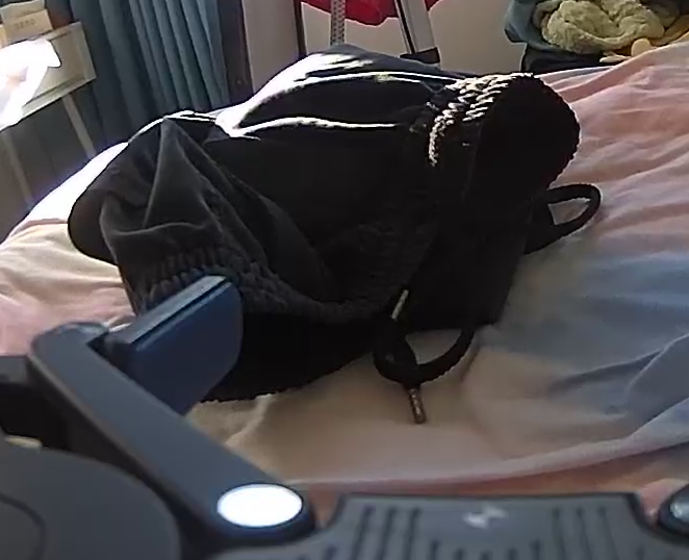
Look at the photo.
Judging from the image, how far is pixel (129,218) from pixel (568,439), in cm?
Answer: around 28 centimeters
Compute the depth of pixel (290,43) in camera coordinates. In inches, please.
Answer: around 57 inches
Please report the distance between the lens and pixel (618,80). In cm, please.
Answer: around 69 centimeters
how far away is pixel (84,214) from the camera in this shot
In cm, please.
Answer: around 48 centimeters
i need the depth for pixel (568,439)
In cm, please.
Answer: around 34 centimeters
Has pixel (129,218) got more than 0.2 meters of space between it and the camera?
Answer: yes
